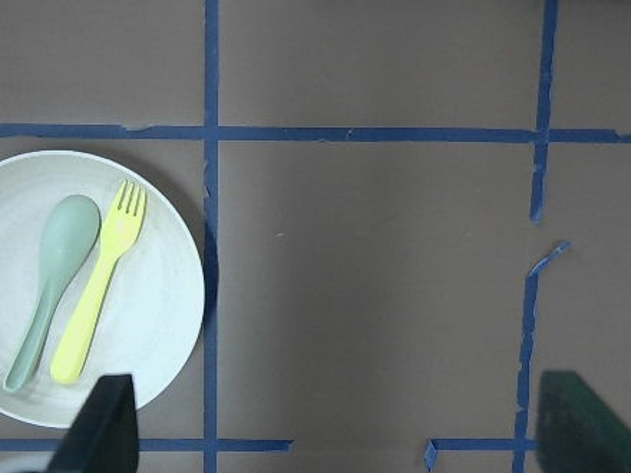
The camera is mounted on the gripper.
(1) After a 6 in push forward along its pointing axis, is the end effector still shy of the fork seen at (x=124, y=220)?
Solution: Yep.
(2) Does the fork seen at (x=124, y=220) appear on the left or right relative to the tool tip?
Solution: Left.
